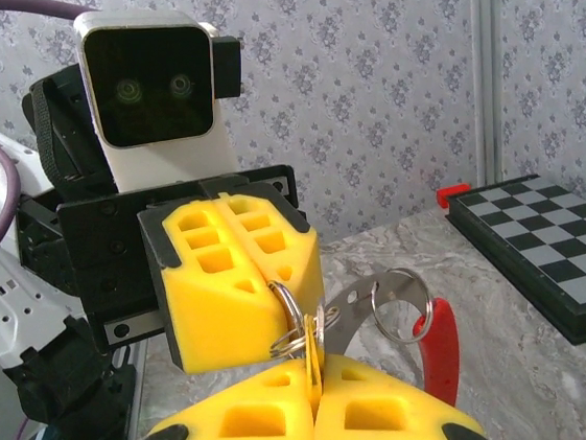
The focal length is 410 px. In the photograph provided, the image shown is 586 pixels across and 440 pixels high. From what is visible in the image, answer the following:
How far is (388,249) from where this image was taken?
0.704 meters

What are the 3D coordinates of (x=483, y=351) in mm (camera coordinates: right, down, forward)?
(219, 152, 456)

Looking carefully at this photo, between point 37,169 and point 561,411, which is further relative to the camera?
point 561,411

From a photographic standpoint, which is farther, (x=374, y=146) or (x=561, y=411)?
(x=374, y=146)

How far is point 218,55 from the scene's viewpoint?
15.5cm

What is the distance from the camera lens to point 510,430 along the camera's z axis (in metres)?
0.368

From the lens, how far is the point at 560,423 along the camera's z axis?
1.188 feet

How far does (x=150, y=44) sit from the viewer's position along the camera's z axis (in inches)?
5.57

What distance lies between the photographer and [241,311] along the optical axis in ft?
0.355

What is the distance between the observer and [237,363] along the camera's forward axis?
0.374 ft

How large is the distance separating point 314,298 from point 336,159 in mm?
672

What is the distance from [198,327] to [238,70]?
10.0cm

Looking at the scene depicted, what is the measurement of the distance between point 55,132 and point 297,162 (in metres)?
0.574

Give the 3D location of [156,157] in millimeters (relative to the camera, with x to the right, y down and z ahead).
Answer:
(-55, -25, 168)

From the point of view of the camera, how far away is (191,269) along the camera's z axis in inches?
4.61

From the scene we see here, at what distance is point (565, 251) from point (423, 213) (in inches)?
11.55

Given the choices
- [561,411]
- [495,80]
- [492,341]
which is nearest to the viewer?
[561,411]

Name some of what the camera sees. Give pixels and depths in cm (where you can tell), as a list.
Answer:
- red sleeve (441, 350)
- yellow-orange key (313, 359): 7.9 cm
